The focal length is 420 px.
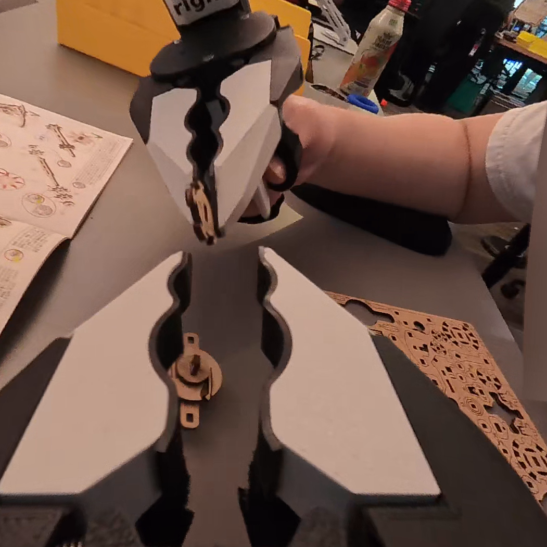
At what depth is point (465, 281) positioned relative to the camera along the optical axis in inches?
16.39

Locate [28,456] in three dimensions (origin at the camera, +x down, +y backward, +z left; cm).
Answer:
(3.0, -6.3, 4.1)

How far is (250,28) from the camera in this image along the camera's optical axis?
0.756ft

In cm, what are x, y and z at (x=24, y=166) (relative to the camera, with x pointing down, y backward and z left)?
(-7.4, -27.9, 17.6)

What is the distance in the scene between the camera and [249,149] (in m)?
0.172

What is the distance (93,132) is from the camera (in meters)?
0.353

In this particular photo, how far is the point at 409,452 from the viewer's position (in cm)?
7.1

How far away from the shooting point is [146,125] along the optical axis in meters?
0.202

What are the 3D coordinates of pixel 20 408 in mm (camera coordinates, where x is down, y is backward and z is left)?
(25, -72, 47)

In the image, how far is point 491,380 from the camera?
31.1cm

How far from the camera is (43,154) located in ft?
0.984

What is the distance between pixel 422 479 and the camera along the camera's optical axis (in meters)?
0.067
